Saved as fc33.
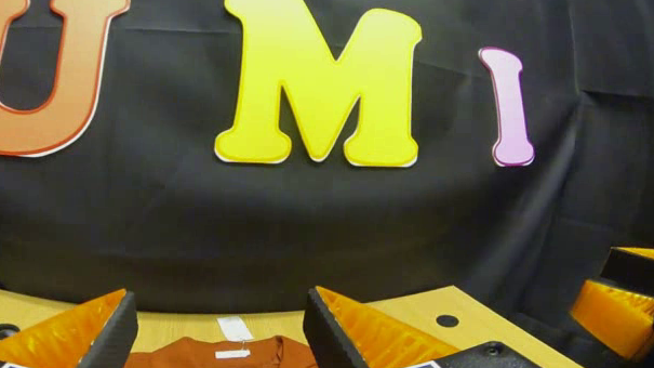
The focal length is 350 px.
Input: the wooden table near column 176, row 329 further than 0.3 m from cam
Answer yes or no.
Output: yes
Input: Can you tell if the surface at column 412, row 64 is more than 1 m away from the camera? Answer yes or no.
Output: no
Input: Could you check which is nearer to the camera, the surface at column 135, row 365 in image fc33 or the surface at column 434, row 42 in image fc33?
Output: surface at column 135, row 365 in image fc33
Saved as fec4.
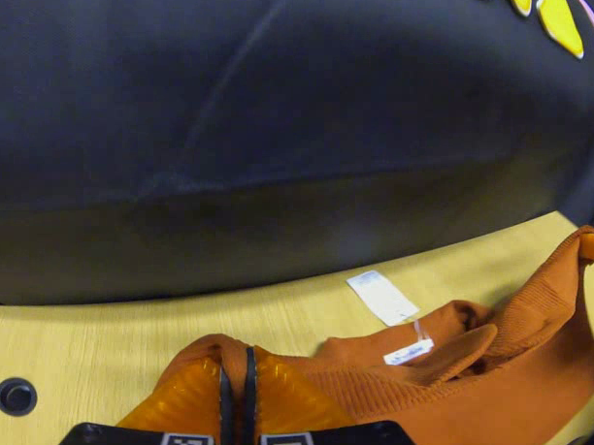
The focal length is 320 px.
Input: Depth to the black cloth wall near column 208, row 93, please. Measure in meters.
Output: 0.155
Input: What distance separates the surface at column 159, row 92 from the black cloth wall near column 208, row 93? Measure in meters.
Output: 0.027
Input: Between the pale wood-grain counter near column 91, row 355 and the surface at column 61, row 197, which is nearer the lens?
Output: surface at column 61, row 197
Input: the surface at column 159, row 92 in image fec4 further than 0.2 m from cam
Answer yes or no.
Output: no
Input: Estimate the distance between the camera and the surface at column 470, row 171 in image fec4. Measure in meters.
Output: 0.283
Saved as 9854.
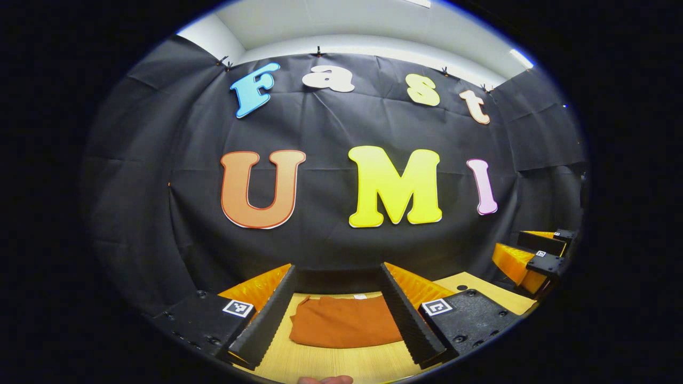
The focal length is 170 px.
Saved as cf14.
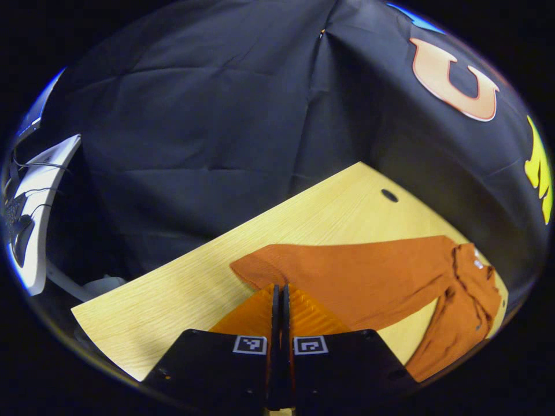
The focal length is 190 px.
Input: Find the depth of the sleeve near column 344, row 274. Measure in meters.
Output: 0.202
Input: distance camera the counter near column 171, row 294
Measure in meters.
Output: 0.142
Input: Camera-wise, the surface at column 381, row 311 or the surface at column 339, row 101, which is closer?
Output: surface at column 381, row 311
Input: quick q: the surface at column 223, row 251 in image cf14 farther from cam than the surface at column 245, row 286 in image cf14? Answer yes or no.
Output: yes
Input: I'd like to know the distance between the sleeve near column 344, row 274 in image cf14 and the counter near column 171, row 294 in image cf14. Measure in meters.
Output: 0.196
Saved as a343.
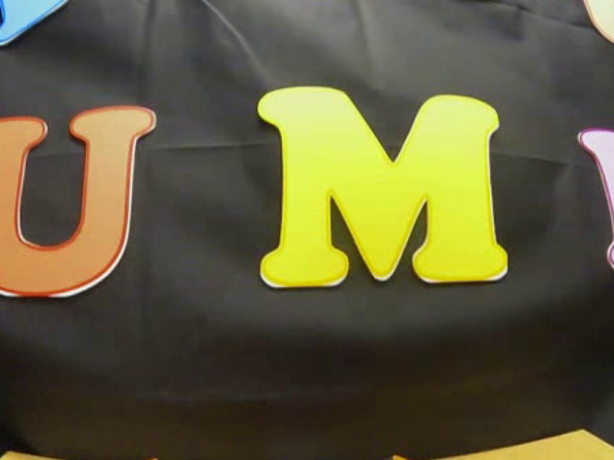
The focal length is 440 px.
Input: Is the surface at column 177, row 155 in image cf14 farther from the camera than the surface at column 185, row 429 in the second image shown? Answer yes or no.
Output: yes
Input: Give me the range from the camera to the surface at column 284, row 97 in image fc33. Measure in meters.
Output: 0.508
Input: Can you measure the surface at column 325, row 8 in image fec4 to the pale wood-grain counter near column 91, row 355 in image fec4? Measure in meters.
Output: 0.398
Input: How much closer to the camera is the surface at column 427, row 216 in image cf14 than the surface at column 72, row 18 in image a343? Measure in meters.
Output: 0.188
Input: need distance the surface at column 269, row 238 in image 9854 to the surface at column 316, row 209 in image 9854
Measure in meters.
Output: 0.191
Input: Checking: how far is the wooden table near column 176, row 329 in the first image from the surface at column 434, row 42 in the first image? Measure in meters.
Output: 0.781
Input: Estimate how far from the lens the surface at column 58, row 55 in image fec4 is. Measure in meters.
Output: 0.105
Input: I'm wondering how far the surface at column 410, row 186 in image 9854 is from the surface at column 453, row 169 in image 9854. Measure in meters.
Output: 0.239
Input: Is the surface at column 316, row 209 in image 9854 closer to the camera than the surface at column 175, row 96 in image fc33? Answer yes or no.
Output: no
